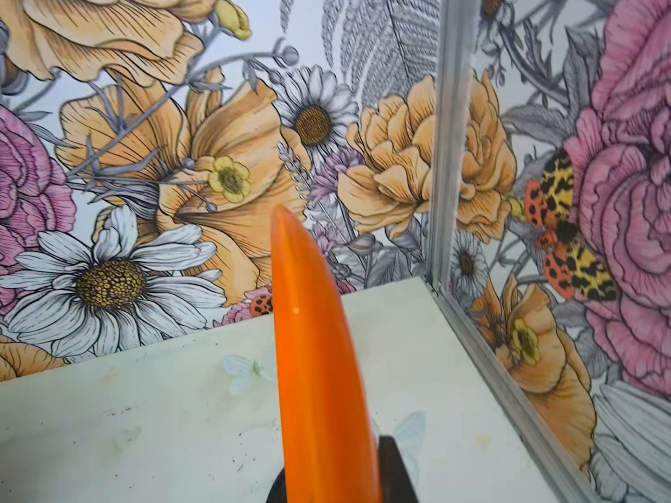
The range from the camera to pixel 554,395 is 15.2 inches.
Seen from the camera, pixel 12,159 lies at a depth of 16.9 inches.
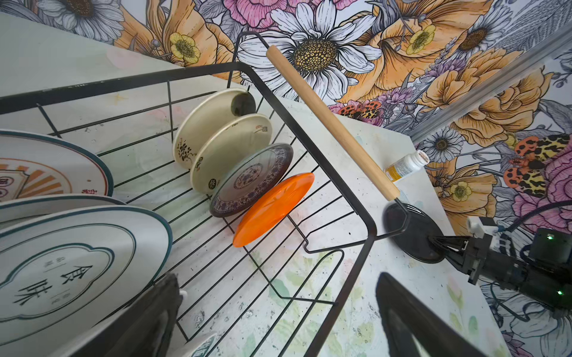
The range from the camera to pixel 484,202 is 24.4 inches.
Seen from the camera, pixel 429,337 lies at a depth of 2.5 inches.
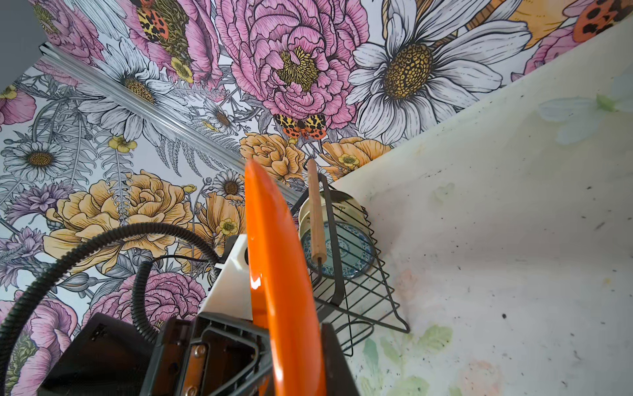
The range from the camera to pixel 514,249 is 10.4 inches.
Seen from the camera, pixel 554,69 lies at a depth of 12.5 inches.
